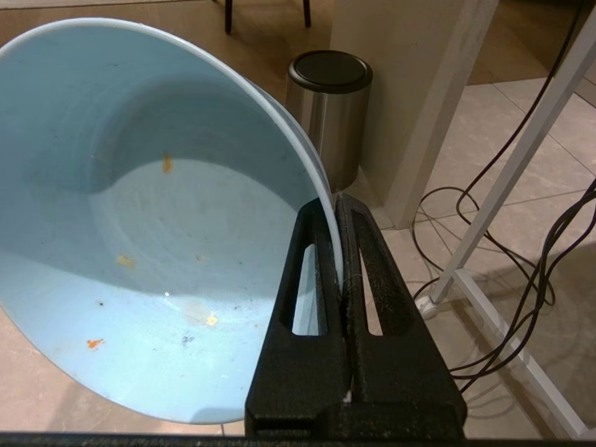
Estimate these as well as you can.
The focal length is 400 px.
Operator: What's the camera's distance to point x=582, y=414? A rough figure will do.
Robot: The depth of point x=582, y=414 is 768 mm.
Operator: Give me the range from the camera to point x=289, y=45. A rough figure will do.
Robot: Seen from the camera, point x=289, y=45 lies at a depth of 1790 mm.
Operator: Range to point x=285, y=43? A rough figure will do.
Robot: The scene depth at point x=285, y=43 is 1798 mm.
Operator: How far away from the viewer does point x=385, y=123 sit? A rough figure will do.
Robot: The distance from the camera to point x=385, y=123 is 985 mm.
Operator: How far from the camera would you say point x=175, y=23 is? A rough figure will do.
Robot: The photo places point x=175, y=23 at a depth of 1863 mm.
Operator: Guess how far point x=465, y=322 is from the lens. A rough figure will do.
Robot: Looking through the camera, point x=465, y=322 is about 864 mm away.
